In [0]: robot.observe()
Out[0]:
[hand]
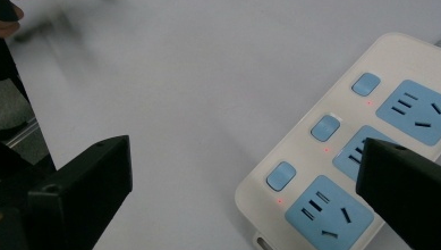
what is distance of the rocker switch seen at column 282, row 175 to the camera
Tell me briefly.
Approximately 148 mm.
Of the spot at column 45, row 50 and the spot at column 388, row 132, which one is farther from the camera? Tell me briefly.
The spot at column 45, row 50 is further away.
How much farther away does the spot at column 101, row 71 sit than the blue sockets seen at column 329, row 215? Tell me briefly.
The spot at column 101, row 71 is 149 mm farther back.
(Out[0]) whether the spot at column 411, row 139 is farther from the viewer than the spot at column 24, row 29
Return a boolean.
False
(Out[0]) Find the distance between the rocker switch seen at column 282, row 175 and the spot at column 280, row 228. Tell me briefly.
That's roughly 30 mm.
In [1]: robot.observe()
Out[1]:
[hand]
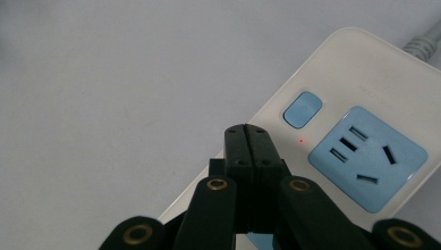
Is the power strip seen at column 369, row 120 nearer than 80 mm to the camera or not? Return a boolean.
False
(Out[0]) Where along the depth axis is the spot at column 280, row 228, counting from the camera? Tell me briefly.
I'd estimate 136 mm.
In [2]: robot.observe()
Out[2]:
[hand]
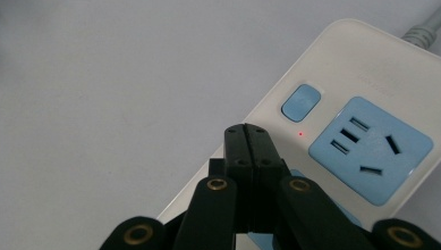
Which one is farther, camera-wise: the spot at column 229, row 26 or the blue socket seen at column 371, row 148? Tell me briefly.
It's the spot at column 229, row 26.
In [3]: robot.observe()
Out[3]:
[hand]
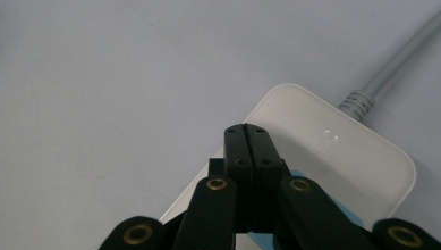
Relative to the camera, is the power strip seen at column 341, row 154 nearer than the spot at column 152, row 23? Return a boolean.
True
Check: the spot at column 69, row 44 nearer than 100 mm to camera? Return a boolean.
False
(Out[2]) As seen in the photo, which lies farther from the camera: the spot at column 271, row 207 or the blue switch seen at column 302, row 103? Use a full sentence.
The blue switch seen at column 302, row 103, it's more distant.
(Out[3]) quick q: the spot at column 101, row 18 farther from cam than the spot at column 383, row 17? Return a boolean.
True
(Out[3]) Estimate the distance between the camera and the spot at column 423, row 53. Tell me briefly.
The spot at column 423, row 53 sits about 129 mm away.
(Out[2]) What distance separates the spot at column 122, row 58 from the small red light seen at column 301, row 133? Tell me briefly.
approx 148 mm
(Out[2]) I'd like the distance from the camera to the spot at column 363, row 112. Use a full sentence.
The camera is 103 mm from the spot at column 363, row 112.
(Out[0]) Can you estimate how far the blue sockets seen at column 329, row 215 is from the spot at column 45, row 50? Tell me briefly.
Straight line: 387 mm.
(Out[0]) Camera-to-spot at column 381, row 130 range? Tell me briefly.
About 146 mm.
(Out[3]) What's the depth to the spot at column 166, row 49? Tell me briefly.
It's roughly 175 mm from the lens.
